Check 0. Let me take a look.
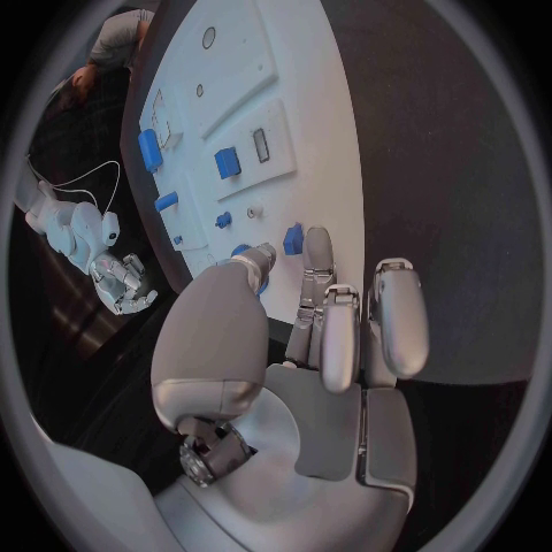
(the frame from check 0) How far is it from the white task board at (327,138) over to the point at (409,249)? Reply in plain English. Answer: Somewhere around 10.1 cm.
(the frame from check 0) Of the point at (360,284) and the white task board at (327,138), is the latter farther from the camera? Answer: no
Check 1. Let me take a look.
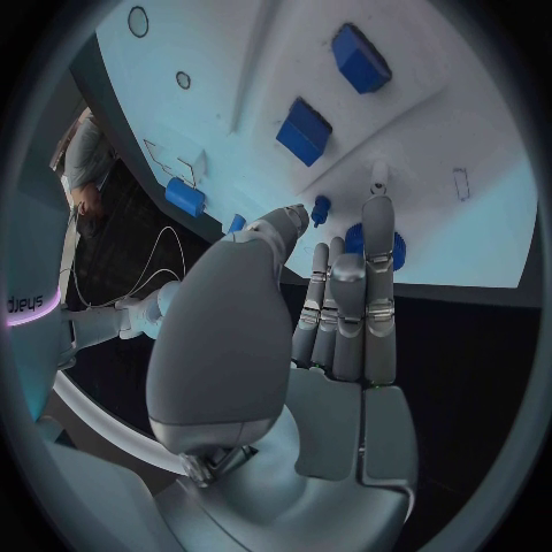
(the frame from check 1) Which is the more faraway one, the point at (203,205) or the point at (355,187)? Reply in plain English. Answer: Farther: the point at (203,205)
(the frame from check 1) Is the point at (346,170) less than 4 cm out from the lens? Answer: no
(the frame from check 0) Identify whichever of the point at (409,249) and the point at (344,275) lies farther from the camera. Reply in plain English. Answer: The point at (344,275) lies farther out.
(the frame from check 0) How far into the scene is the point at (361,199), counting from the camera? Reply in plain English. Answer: I'd estimate 11.0 cm.
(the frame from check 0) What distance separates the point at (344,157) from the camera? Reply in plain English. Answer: Its depth is about 10.1 cm.
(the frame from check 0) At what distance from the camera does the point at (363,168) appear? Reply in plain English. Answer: Roughly 9.9 cm from the viewpoint.
